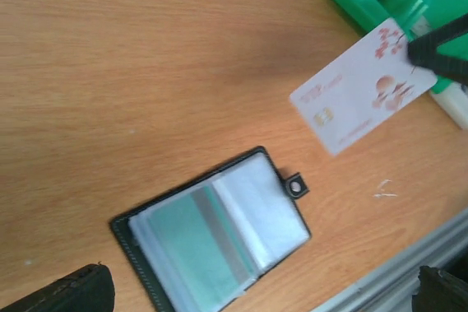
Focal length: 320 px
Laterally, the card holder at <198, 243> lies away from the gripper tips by 0.051 m to the left.
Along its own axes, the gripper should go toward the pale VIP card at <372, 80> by 0.071 m to the right and 0.033 m up.
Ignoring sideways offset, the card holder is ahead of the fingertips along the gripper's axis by 0.129 m.
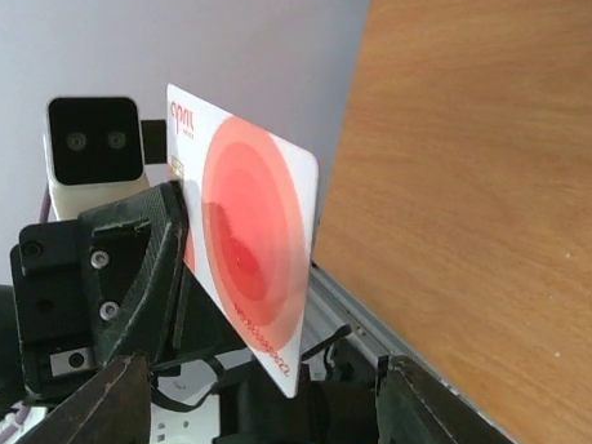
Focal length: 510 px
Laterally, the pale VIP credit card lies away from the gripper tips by 0.003 m to the left.
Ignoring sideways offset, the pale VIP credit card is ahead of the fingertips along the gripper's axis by 0.029 m.
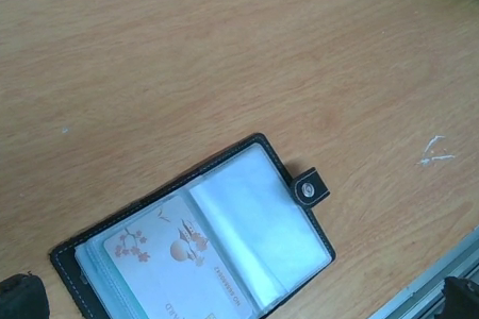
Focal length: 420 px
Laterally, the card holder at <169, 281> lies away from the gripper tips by 0.041 m to the left.
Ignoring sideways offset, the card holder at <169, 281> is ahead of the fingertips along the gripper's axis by 0.107 m.
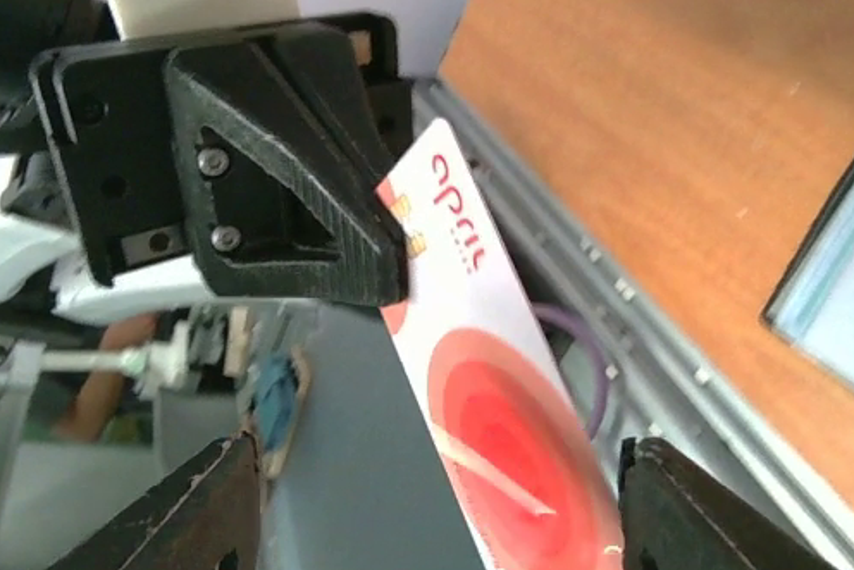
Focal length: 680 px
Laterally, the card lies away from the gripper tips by 0.017 m to the right.
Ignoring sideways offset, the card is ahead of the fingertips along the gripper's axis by 0.012 m.
